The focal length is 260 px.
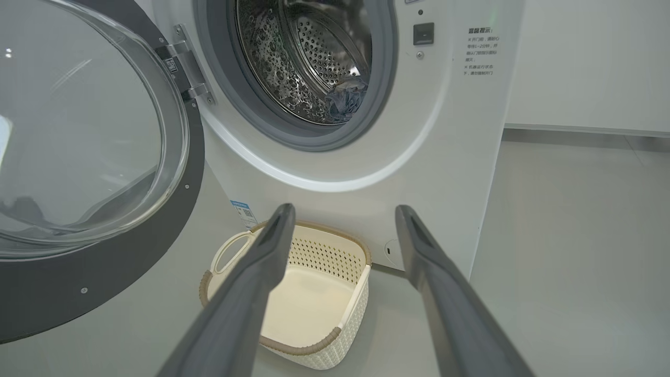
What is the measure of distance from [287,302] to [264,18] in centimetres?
69.7

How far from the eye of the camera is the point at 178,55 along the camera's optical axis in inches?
17.05

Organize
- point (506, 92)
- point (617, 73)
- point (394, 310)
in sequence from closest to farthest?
point (506, 92), point (394, 310), point (617, 73)

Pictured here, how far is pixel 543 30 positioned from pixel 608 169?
0.47 meters

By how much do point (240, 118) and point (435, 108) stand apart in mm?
363

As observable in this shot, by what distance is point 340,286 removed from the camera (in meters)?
0.59

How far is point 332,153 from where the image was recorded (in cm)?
47.2

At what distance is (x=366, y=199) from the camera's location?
477 millimetres

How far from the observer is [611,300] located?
466 mm

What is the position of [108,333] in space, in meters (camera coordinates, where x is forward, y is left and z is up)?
(0.565, 0.514, -0.337)

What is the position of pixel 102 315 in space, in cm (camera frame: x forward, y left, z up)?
(61.0, 56.9, -31.7)

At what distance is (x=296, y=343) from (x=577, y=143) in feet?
3.66

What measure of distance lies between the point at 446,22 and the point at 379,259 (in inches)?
18.16

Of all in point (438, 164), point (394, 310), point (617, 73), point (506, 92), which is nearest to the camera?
point (506, 92)

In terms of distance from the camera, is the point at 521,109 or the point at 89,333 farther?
the point at 521,109

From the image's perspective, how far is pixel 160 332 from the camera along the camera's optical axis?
0.54m

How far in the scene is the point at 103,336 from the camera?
56.1 cm

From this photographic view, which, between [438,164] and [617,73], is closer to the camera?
[438,164]

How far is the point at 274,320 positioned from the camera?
1.820 feet

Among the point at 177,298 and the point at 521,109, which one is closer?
the point at 177,298

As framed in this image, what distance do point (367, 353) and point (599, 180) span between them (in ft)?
2.69

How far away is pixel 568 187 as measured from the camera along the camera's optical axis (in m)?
0.72

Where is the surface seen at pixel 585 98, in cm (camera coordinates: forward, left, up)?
(76.2, -78.7, 27.5)
